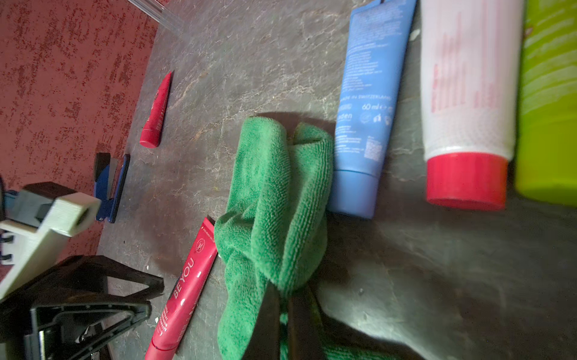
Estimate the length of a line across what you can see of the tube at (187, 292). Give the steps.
True span: about 3.0 cm
Opposite edges: (174, 287), (199, 297)
Apparent span = sqrt((199 - 174)^2 + (297 - 287)^2) = 27 px
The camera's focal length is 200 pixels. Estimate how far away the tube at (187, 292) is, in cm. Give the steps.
Depth = focal length * true span / apparent span = 200 * 3.0 / 27 = 22.2 cm
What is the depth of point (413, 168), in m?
0.12
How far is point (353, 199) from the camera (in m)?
0.11
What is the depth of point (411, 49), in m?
0.14
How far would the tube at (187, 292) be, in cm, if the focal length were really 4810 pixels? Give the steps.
Depth = focal length * true span / apparent span = 4810 * 3.0 / 27 = 534.4 cm
